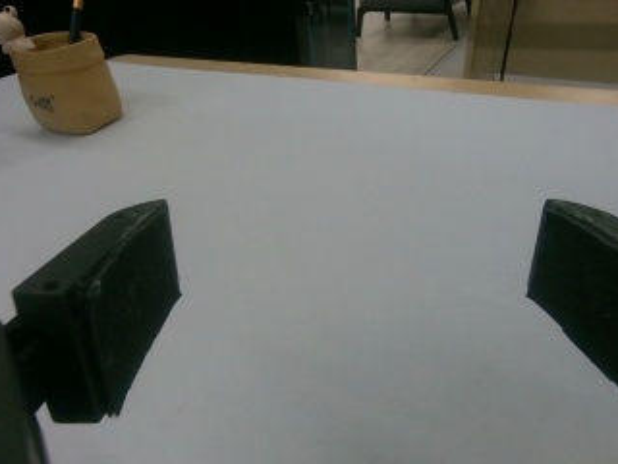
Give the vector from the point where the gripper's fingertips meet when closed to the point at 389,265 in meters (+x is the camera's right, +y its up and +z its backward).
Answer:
(0.029, -0.011, -0.105)

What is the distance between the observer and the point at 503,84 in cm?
45.6

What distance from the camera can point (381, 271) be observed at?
8.44 inches

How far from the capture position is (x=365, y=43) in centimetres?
326.7

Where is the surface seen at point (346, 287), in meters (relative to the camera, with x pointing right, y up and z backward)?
(0.019, -0.027, -0.209)

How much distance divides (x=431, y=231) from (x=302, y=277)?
7.9cm

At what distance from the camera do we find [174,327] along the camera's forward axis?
0.201 m

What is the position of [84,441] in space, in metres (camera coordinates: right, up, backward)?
(-0.085, -0.079, -0.160)

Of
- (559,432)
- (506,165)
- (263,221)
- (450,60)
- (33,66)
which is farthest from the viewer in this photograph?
(450,60)

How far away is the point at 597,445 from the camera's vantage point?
0.443 feet

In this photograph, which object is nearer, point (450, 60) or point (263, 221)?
point (263, 221)

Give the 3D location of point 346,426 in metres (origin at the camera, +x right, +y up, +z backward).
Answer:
(0.014, -0.071, -0.153)

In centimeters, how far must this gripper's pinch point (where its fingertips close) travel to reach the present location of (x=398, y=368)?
7.8

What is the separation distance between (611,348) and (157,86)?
0.527 metres

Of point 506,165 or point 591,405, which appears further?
point 506,165

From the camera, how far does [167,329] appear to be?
0.658 feet

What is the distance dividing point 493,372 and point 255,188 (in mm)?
192

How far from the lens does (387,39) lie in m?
3.274

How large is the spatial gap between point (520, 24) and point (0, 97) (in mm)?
1421

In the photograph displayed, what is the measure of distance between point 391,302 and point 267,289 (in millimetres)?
62

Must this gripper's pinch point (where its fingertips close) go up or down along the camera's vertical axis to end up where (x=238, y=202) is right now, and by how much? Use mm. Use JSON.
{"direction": "up", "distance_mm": 26}

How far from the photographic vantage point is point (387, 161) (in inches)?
11.97

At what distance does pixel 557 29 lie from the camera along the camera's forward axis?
1282mm

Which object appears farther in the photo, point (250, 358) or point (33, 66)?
point (33, 66)

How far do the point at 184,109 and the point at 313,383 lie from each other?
0.348m

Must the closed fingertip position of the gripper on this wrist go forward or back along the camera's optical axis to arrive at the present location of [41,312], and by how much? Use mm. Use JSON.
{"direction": "back", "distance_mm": 46}

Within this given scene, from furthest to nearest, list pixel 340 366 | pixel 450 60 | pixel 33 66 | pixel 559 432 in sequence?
pixel 450 60, pixel 33 66, pixel 340 366, pixel 559 432
